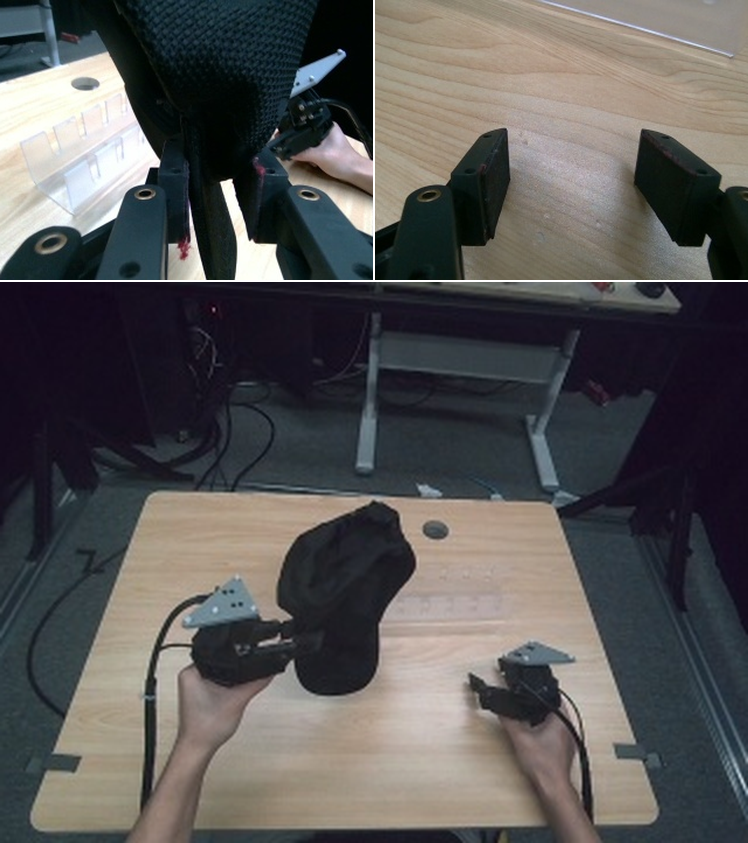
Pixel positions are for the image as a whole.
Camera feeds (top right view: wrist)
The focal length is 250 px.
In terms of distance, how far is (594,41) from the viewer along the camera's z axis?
0.495 feet

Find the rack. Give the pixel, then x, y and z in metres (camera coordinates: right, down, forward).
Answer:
[679, 17], at (0.066, -0.068, 0.142)

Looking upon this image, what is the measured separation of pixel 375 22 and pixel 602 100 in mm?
151

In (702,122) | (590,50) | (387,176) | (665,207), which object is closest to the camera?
(665,207)

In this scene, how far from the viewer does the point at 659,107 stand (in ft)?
0.424

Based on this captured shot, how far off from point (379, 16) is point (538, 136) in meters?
0.138

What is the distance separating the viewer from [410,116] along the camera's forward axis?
121 mm

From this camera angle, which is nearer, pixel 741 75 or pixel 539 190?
pixel 539 190

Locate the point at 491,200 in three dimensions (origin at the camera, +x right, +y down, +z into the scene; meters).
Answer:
(-0.020, 0.017, 0.069)

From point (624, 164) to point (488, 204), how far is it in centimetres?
6.7

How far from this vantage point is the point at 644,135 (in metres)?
0.089

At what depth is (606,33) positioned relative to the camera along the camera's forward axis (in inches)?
6.09

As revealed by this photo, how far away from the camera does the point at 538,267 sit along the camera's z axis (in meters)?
0.092

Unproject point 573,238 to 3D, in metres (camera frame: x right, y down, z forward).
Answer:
(0.005, 0.038, 0.097)

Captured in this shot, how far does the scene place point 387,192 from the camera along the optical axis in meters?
0.102

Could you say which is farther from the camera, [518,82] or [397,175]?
[518,82]

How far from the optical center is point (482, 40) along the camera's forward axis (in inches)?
5.83

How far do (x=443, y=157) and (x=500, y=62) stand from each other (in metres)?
0.062
